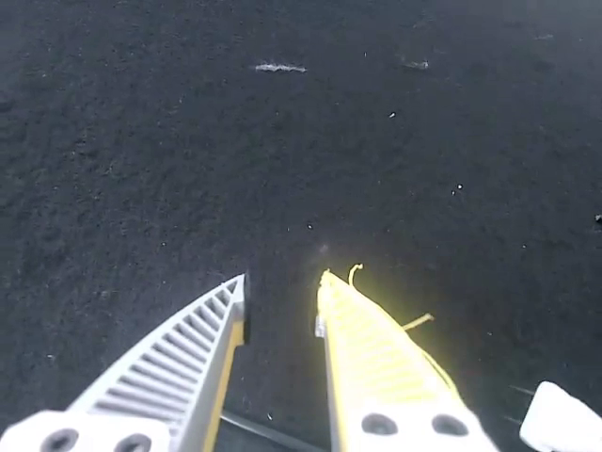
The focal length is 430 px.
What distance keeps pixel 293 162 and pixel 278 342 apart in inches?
3.94

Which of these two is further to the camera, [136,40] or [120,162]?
[136,40]

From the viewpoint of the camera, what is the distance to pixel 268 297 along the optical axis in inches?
7.78

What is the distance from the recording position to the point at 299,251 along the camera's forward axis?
21.1 centimetres

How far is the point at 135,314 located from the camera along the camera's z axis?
0.187m

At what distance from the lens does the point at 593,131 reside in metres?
0.273

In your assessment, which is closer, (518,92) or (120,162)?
(120,162)

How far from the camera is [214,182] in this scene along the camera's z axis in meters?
0.227

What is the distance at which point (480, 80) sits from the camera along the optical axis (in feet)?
0.948

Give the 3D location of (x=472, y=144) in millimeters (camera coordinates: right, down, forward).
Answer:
(110, -45, 259)

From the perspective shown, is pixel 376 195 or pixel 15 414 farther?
pixel 376 195

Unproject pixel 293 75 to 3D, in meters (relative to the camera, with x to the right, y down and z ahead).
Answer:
(0.002, -0.092, 0.275)

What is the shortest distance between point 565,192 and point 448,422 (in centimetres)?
22.5

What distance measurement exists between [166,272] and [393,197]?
0.124 m

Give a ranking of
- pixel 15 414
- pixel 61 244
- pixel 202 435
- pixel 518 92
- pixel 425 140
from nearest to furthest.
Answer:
pixel 202 435, pixel 15 414, pixel 61 244, pixel 425 140, pixel 518 92

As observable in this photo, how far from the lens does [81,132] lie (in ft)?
0.766

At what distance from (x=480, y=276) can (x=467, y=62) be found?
0.163 m

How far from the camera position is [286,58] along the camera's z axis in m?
0.282

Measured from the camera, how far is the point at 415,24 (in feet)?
1.029

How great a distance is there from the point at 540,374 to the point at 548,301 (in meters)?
0.037

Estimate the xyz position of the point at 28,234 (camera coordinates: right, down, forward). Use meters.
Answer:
(-0.122, 0.007, 0.200)

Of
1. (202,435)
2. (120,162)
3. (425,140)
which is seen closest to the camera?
(202,435)

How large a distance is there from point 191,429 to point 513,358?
0.167m
